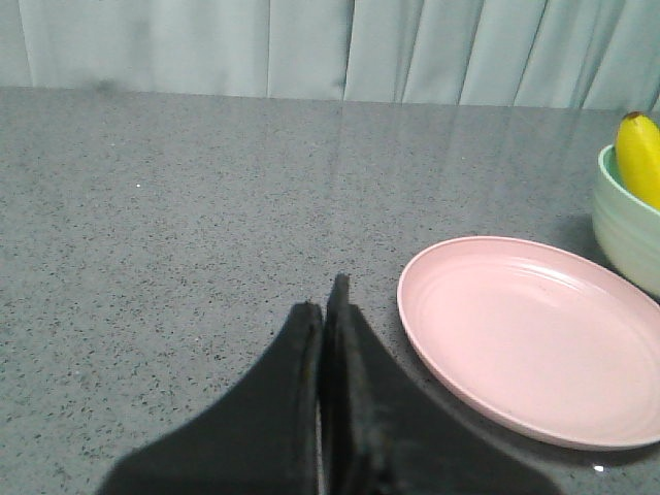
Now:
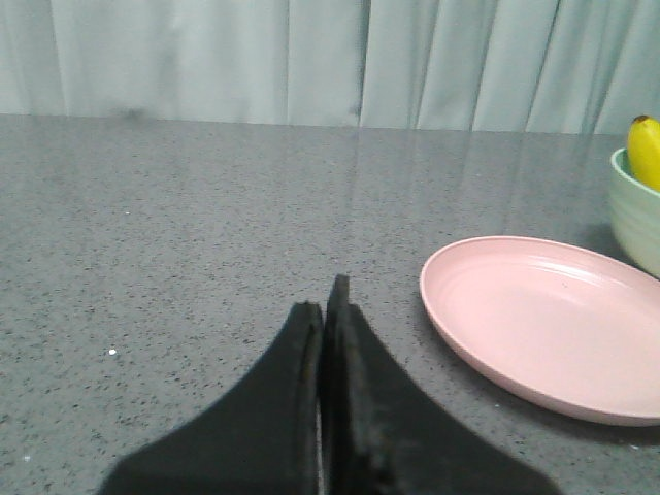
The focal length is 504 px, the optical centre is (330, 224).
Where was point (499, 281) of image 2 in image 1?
[478, 284]
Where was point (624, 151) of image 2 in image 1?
[612, 148]
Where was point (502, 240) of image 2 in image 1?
[483, 241]
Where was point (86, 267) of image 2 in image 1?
[51, 272]
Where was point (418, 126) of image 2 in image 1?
[404, 99]
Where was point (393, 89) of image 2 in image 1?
[378, 61]
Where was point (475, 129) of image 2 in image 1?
[463, 103]
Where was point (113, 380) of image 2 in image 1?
[78, 404]
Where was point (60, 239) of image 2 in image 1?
[24, 238]
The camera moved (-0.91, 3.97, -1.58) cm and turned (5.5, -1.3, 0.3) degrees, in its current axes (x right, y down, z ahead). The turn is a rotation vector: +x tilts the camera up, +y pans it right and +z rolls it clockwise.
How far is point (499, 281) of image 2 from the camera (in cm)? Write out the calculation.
In image 1: (478, 284)
Lens distortion: small
Corrected for the turn = (478, 284) rotated by (-5.5, 1.3, -0.3) degrees = (493, 334)
Shift in y = 334 - 281 = 53 px
Pixels from centre = 334 - 224 = 110 px
Depth = (focal length * move down - pixels from centre * move ahead) / shift = (504 * 3.97 - 110 * (-1.58)) / 53 = (2000.88 - (-173.8)) / 53 = 2174.68 / 53 = 41.0 cm
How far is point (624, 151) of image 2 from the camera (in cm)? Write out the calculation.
In image 1: (612, 148)
Lens distortion: small
Corrected for the turn = (612, 148) rotated by (-5.5, 1.3, -0.3) degrees = (624, 195)
Shift in y = 195 - 151 = 44 px
Pixels from centre = 195 - 224 = -29 px
Depth = (focal length * move down - pixels from centre * move ahead) / shift = (504 * 3.97 - (-29) * (-1.58)) / 44 = (2000.88 - 45.82) / 44 = 1955.06 / 44 = 44.4 cm
